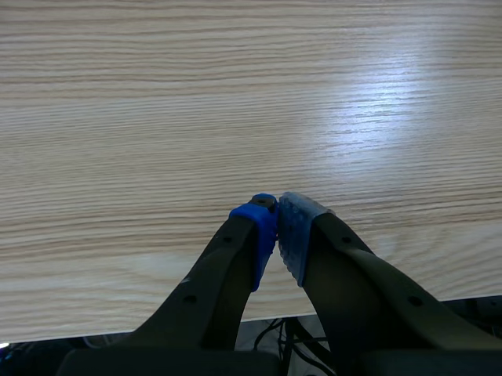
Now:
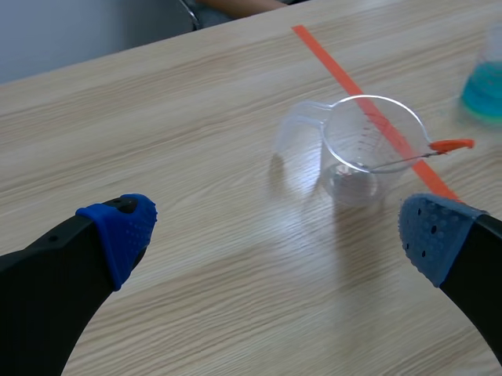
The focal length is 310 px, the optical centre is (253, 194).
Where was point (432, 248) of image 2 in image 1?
on the gripper
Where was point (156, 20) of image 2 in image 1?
out of view
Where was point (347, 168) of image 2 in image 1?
out of view
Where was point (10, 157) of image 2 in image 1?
out of view
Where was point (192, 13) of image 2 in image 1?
out of view
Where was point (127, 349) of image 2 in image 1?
[235, 41]
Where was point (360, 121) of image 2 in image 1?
out of view
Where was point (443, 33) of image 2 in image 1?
out of view
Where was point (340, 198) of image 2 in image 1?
out of view
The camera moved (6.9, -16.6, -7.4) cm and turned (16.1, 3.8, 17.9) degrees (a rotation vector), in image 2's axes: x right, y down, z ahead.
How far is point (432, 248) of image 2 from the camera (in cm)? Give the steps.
In image 1: it moves with the camera, so can't triangulate
Depth by eye ≈ 9.1 cm
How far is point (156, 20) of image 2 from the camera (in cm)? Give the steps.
In image 1: out of view, so can't triangulate
Depth by eye ≈ 90.8 cm
